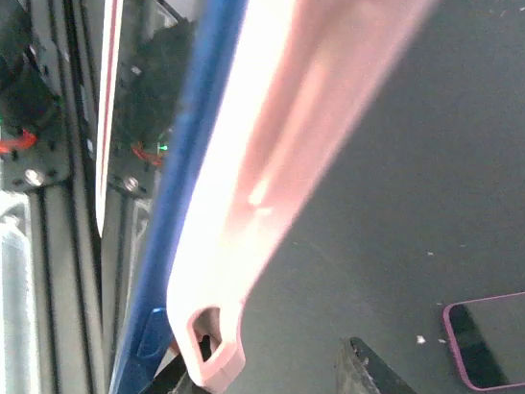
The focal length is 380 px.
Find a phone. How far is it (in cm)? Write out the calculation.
Location: (511, 340)
Endpoints: (508, 295), (521, 385)
Size in pixels = sqrt((521 - 508)**2 + (385 - 295)**2) = 91 px
Physical size ~ 7.3 cm
Distance = focal length * physical size / size in pixels = 380 * 7.3 / 91 = 30.5 cm
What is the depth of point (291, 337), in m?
0.33
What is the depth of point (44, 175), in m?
0.38
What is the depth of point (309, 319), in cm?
33.1
